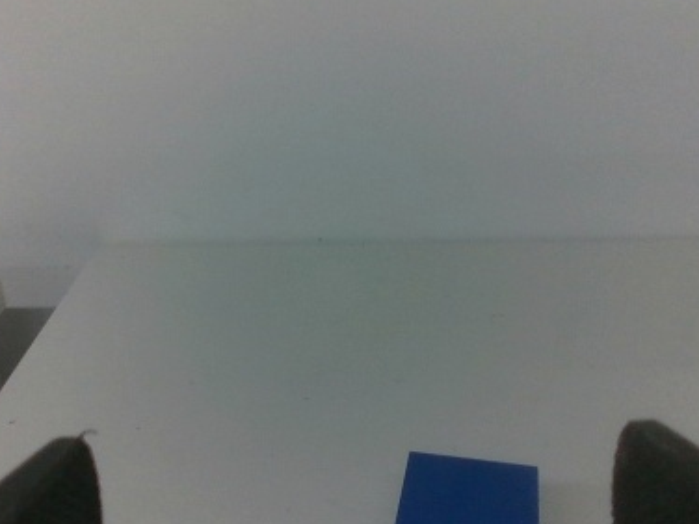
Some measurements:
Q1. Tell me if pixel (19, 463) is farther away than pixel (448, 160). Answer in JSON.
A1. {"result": false}

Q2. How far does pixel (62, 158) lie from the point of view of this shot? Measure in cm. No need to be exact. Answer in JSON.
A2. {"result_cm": 62}

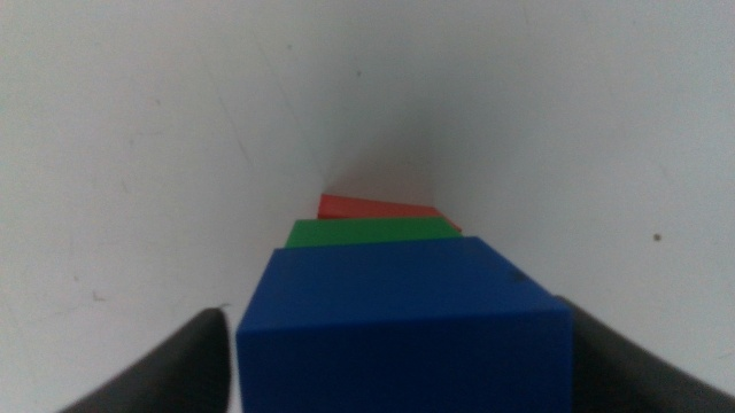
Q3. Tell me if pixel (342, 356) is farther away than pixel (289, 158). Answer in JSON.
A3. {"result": false}

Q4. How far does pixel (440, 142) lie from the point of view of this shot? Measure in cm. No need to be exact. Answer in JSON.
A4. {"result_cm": 22}

